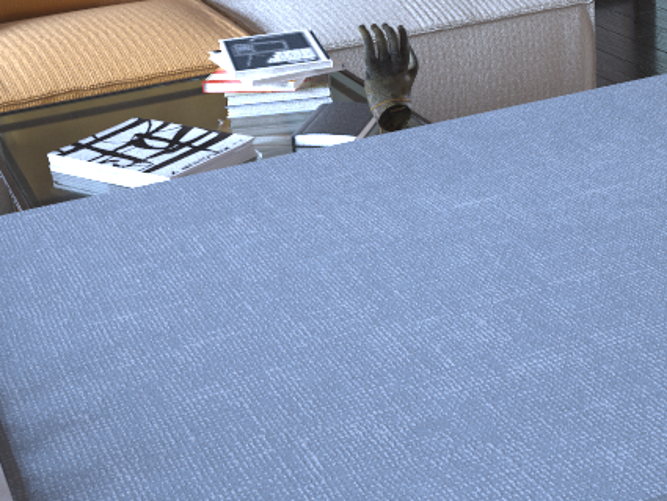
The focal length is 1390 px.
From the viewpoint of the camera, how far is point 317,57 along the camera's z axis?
2.77 meters

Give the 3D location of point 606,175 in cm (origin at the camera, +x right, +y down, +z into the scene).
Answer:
(22, -6, 109)

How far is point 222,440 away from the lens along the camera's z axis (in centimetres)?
78

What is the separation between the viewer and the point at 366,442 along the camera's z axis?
0.76 meters

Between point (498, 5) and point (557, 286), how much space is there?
2.83 m

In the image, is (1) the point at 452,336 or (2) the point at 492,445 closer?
(2) the point at 492,445

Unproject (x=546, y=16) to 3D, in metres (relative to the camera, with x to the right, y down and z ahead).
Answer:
(0.56, -0.62, 3.65)

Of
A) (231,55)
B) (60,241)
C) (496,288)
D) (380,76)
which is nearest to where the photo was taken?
(496,288)

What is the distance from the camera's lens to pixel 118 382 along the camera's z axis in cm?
85

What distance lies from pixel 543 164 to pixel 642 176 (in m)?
0.09

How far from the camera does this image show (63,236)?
1.08 m

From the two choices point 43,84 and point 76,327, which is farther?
point 43,84

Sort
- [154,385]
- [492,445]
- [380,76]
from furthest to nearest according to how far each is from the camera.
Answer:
[380,76] > [154,385] > [492,445]

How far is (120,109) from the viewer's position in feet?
9.52

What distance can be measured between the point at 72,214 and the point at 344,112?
1.56 m

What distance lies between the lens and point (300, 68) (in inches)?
108

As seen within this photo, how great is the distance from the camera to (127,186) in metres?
2.47

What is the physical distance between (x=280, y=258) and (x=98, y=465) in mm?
276

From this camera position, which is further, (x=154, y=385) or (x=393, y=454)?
(x=154, y=385)

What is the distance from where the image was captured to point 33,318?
37.5 inches

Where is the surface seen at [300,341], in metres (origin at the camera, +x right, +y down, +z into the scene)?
(-0.02, 0.06, 0.88)

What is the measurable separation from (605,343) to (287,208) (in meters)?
0.34

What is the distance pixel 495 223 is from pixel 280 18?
2.73m
